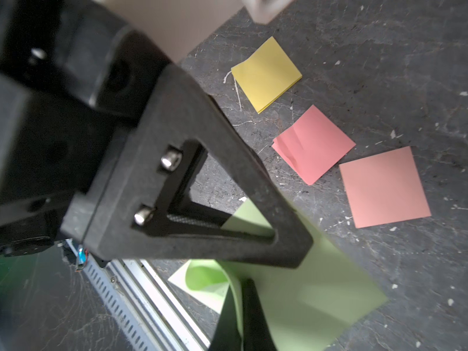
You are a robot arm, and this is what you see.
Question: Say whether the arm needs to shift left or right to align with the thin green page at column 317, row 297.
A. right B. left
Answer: A

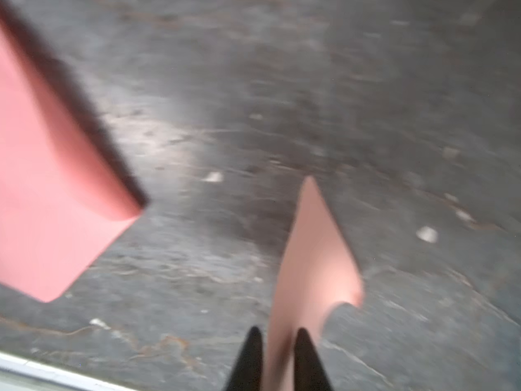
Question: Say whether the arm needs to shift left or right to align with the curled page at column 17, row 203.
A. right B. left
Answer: B

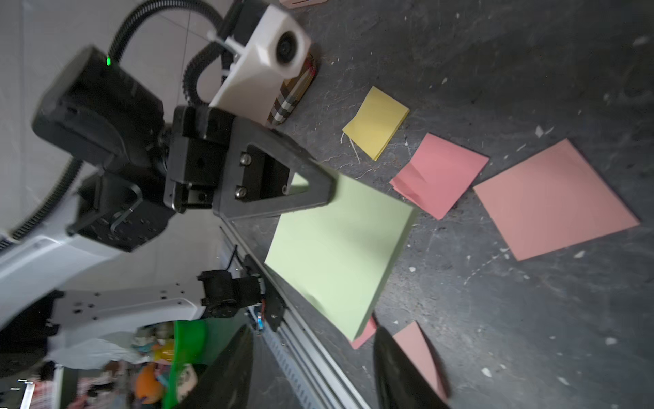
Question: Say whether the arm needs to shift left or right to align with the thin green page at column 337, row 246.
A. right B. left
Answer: A

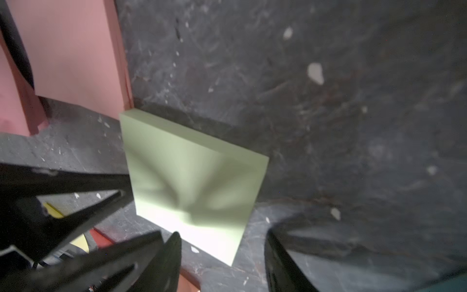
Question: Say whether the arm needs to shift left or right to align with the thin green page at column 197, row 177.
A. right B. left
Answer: B

